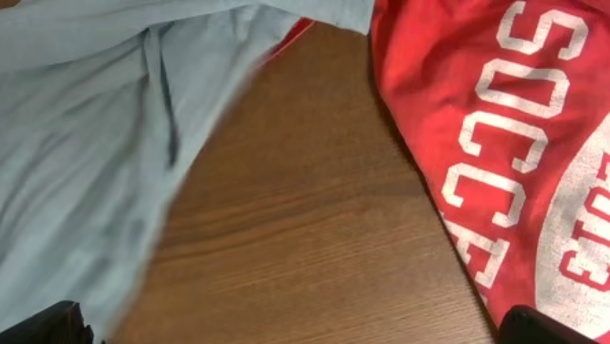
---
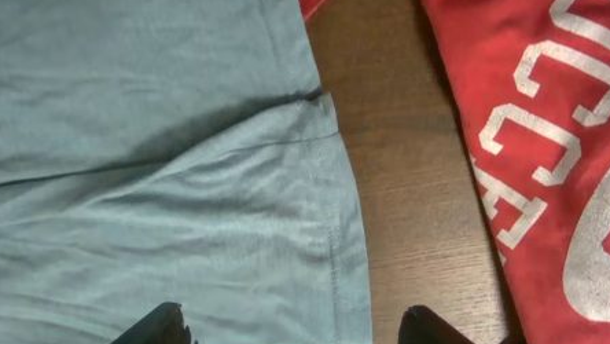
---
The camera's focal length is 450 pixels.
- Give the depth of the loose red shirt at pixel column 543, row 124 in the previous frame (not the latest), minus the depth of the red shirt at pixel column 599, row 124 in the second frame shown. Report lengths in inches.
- 2 in
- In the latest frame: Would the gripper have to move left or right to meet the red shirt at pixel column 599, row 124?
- Right
